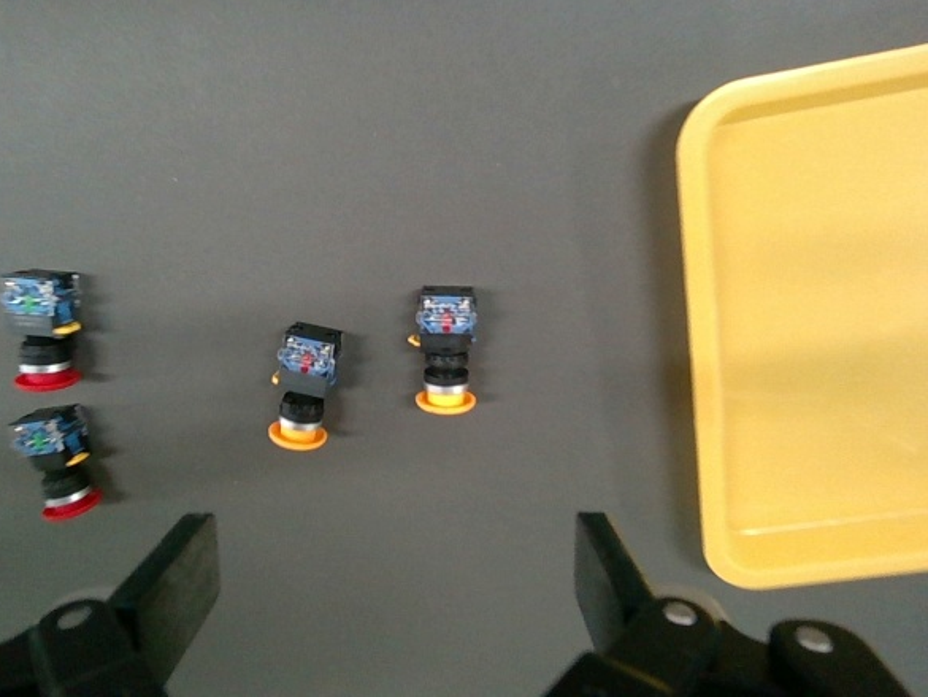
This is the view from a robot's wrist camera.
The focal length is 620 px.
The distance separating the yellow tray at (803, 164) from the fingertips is 34.0 centimeters.
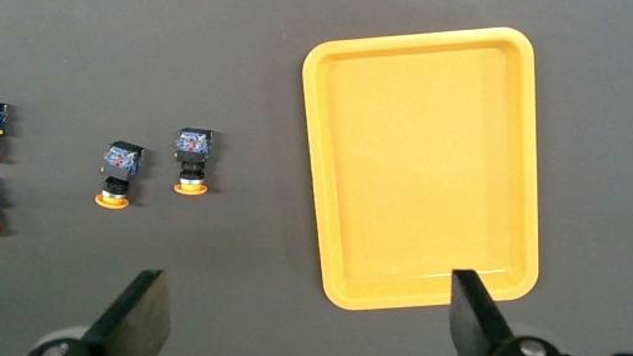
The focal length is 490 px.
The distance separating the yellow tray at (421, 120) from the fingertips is 44.3 centimeters.
